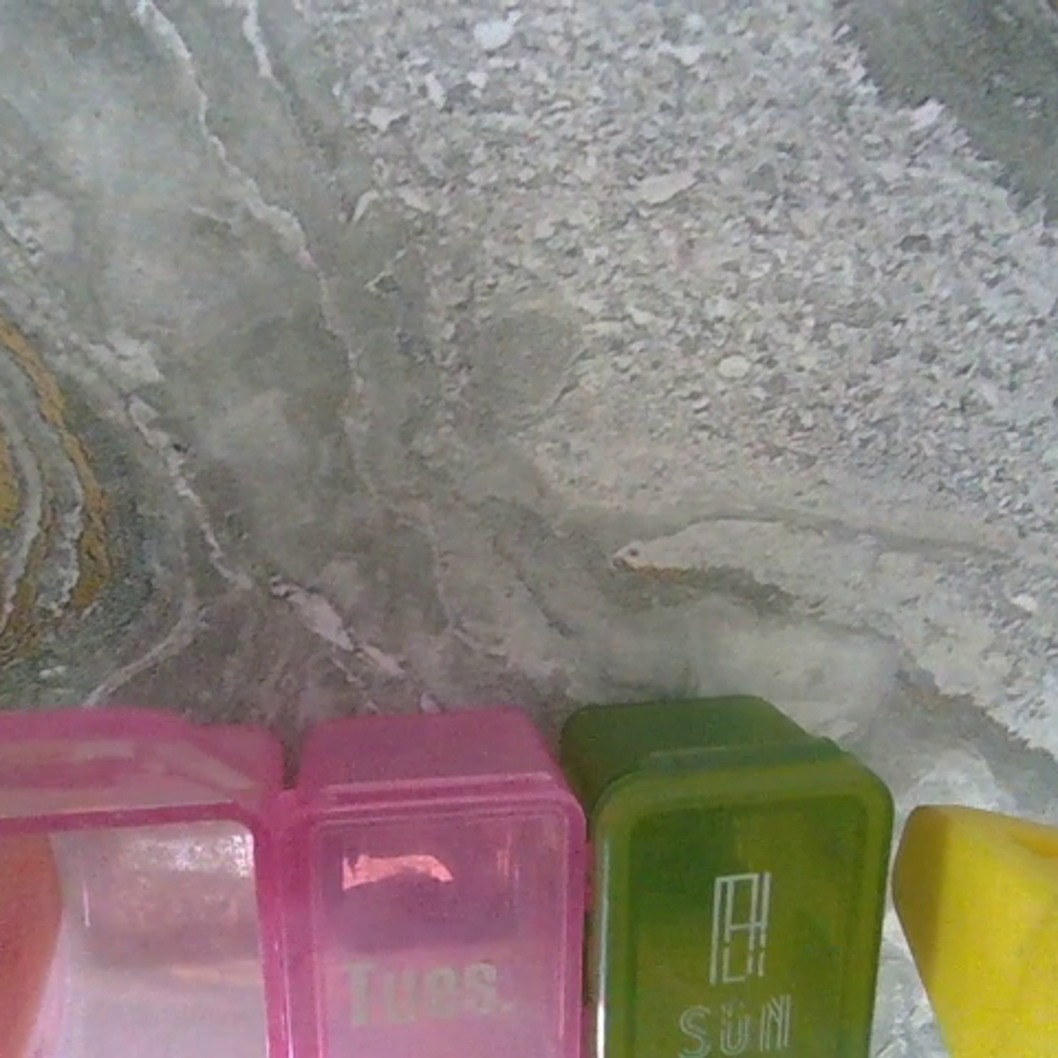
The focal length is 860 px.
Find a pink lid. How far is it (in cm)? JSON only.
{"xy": [433, 946], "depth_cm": 8.2}
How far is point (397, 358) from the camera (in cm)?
9.0
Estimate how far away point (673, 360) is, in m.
0.094
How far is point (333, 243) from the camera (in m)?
0.087
